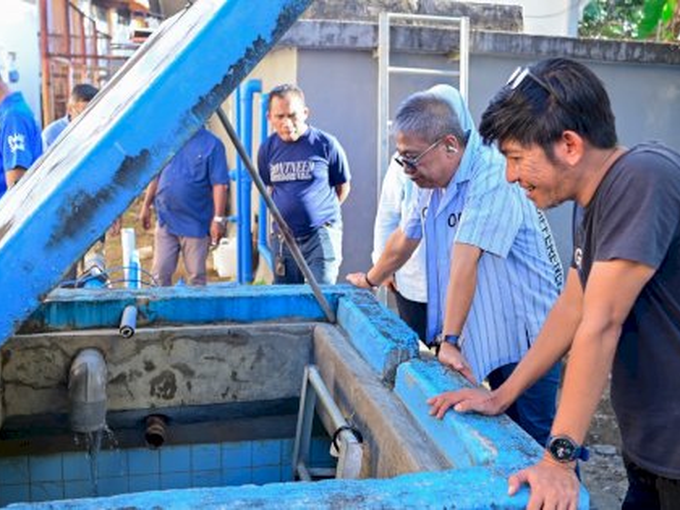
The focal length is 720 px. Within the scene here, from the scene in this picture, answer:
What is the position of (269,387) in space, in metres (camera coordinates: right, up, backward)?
(-0.25, -0.47, -2.58)

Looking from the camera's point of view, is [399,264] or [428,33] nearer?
[399,264]

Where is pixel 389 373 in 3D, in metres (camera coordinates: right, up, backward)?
(0.14, -0.33, -2.04)

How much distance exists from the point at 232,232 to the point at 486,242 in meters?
5.64

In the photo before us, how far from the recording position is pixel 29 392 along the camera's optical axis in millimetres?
2407

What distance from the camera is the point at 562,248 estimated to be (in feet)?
19.3

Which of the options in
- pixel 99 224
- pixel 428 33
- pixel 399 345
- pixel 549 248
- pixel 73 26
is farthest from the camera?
pixel 73 26

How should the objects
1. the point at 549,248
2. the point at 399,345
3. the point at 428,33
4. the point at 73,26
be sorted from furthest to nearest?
the point at 73,26
the point at 428,33
the point at 549,248
the point at 399,345

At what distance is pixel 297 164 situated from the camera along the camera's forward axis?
4.39 metres

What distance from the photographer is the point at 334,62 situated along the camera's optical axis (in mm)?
5020

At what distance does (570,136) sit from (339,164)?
124 inches

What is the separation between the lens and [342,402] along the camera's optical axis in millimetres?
2212

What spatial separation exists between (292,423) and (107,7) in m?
17.3

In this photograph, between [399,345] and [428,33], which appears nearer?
[399,345]

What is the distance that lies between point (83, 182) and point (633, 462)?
1403 mm

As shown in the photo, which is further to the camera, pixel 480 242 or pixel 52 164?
pixel 480 242

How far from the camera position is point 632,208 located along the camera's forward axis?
1399 millimetres

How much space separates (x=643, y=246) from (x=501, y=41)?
416 cm

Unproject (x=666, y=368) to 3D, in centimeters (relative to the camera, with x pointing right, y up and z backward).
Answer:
(70, -24, -157)

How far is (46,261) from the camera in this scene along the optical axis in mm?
1234

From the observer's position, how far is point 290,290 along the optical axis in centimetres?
261

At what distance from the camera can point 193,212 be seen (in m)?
4.85

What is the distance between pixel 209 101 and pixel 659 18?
744 cm
